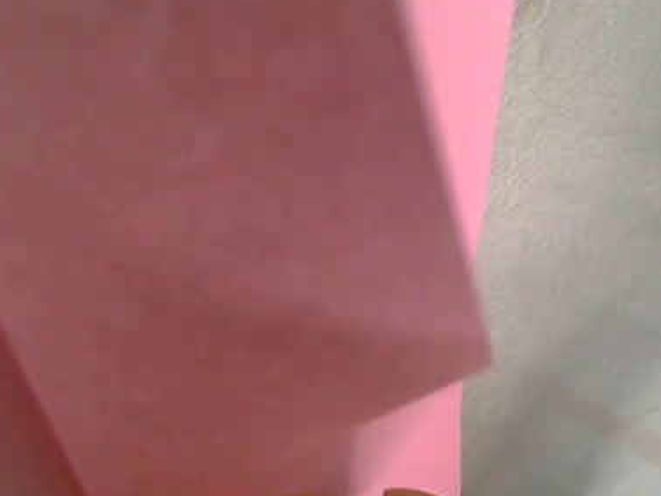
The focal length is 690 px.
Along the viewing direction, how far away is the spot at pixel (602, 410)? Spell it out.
eighteen centimetres
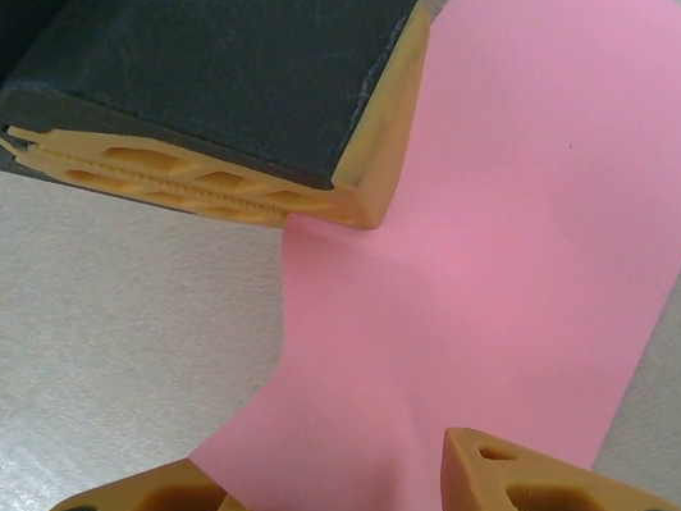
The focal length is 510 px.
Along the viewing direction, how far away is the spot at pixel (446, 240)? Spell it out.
fifteen centimetres
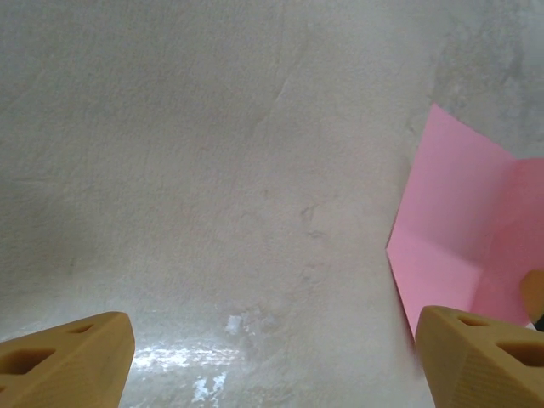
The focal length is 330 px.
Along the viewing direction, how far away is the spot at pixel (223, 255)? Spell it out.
fourteen centimetres
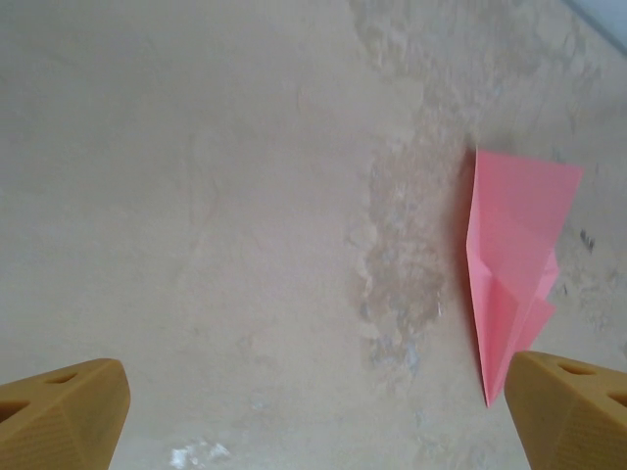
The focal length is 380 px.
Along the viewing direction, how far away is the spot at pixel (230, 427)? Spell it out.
twenty centimetres
